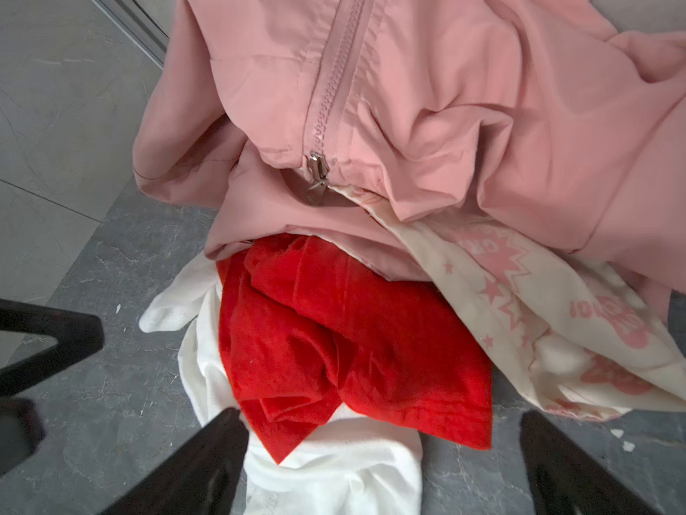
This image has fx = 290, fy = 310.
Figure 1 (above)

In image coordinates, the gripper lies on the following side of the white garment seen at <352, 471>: right.
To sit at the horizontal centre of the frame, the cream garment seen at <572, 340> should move left.
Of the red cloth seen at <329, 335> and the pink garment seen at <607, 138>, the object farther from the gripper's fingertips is the pink garment.
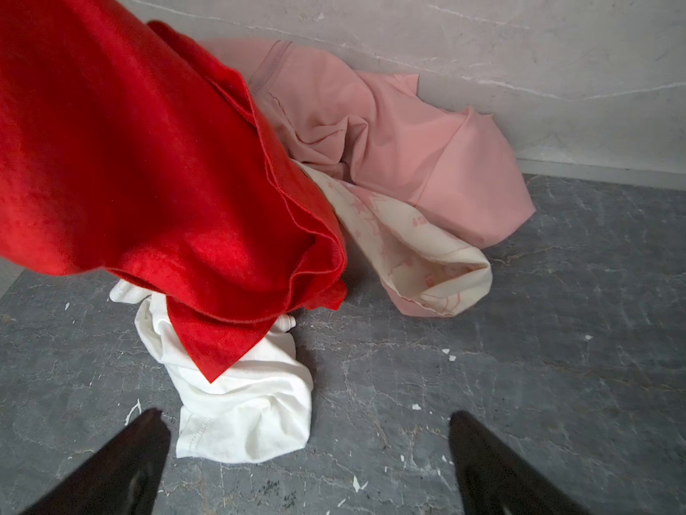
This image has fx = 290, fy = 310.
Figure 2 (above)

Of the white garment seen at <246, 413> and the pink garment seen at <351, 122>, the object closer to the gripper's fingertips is the white garment.
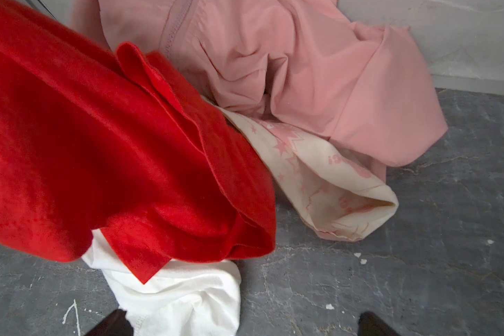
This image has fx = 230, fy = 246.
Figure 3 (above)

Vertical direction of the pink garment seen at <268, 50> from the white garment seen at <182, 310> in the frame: up
